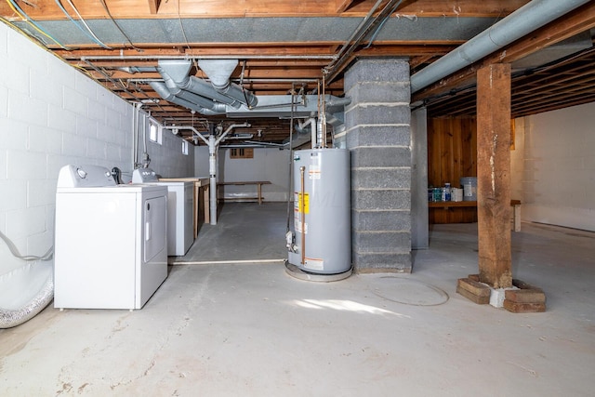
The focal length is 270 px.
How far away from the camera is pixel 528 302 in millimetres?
1820

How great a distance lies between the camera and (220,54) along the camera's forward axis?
2373 mm

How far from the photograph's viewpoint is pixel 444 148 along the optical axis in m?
5.32

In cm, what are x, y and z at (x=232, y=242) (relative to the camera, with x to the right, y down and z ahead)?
(-92, 62, 388)

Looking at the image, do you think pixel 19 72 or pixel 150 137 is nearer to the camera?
pixel 19 72

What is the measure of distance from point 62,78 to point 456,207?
6.19 meters

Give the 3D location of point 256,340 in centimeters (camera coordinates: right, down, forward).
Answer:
(-23, 79, 151)

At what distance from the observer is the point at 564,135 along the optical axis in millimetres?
4906

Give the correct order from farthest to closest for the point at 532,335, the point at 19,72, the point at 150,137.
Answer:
the point at 150,137
the point at 19,72
the point at 532,335

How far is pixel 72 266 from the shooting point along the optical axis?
1820mm

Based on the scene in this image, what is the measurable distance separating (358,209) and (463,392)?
62.3 inches

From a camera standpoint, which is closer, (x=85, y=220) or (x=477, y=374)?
(x=477, y=374)

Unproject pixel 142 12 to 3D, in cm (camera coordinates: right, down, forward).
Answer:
(-104, -125, 183)

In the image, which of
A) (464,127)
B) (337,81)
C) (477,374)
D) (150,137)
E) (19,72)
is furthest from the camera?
(464,127)

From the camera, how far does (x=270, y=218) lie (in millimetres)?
5953

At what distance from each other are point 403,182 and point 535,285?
1.35 metres

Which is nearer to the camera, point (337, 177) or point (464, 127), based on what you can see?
point (337, 177)

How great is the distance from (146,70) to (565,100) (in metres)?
6.14

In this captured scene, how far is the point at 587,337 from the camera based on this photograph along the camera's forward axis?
153 centimetres

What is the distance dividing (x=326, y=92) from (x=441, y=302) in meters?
2.73

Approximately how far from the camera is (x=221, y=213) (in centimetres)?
688

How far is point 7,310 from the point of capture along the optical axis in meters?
1.60

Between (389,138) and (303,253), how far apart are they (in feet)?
4.35
